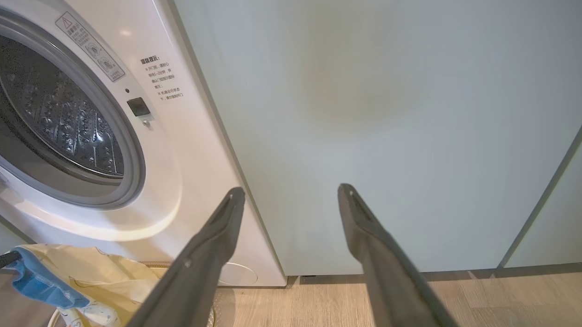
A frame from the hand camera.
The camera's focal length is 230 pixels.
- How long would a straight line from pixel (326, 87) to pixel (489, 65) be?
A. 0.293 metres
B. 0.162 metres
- B
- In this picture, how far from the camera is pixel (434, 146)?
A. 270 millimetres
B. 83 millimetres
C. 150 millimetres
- A
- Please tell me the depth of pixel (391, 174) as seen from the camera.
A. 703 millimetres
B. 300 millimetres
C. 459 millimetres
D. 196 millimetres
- B
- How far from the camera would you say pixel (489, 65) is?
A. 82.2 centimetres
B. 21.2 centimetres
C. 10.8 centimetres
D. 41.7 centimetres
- B
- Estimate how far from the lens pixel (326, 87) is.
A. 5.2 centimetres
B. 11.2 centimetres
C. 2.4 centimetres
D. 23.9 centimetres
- D
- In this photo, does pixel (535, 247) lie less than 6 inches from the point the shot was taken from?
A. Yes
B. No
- B
